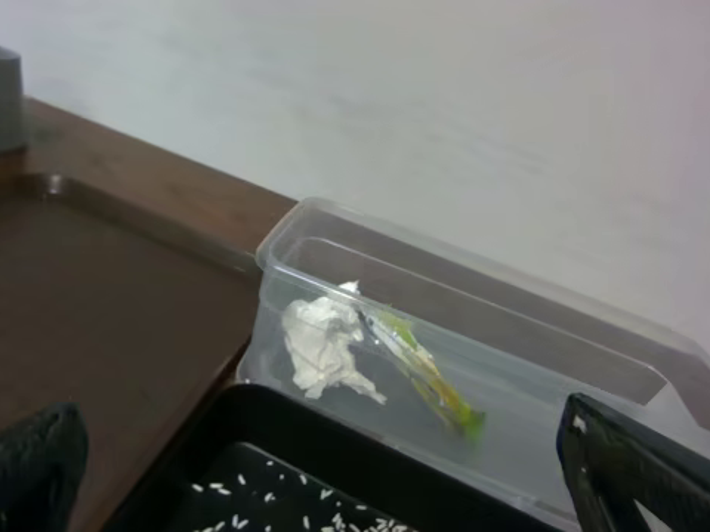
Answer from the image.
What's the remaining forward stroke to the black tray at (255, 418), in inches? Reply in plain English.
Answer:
5.9 inches or so.
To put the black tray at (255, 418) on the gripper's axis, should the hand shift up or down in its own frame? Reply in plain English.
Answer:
It's down.
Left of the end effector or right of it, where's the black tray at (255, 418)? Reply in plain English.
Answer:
It's left for the black tray at (255, 418).
